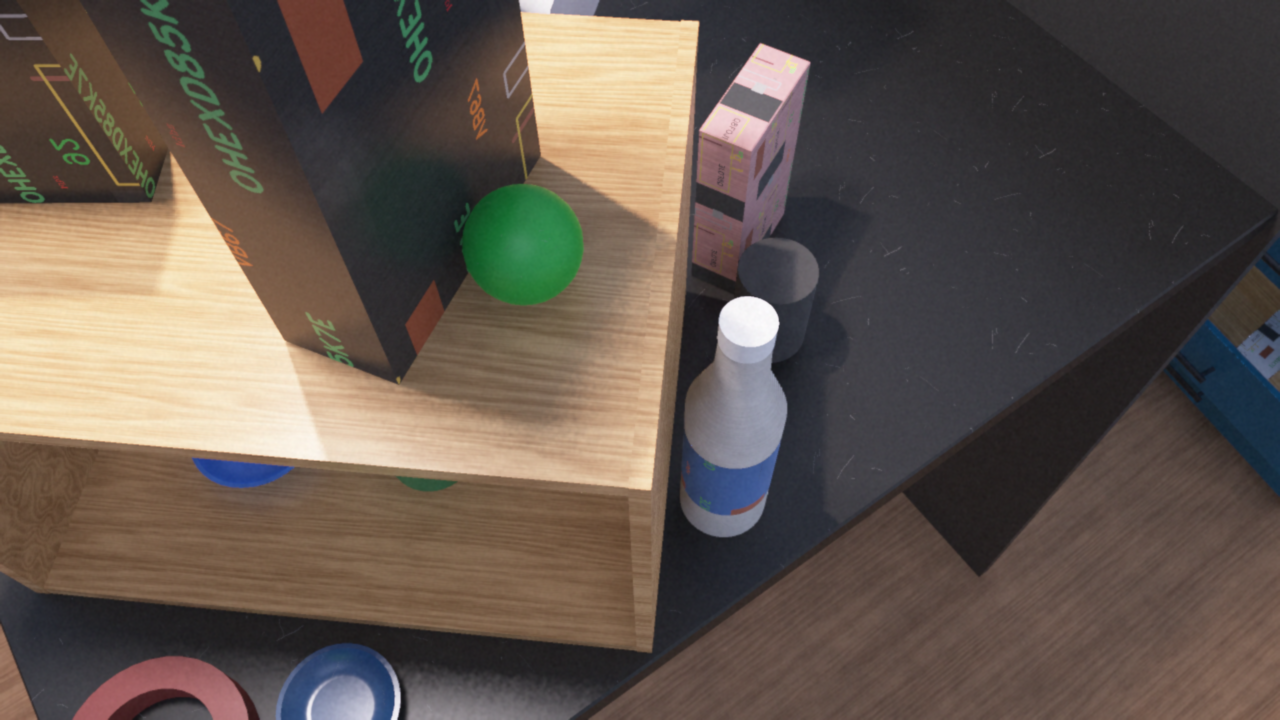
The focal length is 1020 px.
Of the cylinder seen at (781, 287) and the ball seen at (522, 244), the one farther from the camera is the cylinder.
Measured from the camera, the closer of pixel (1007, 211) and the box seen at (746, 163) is the box seen at (746, 163).
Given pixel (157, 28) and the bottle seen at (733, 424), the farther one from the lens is the bottle seen at (733, 424).
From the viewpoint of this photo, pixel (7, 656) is 159 cm away.
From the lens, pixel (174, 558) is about 69 cm away.
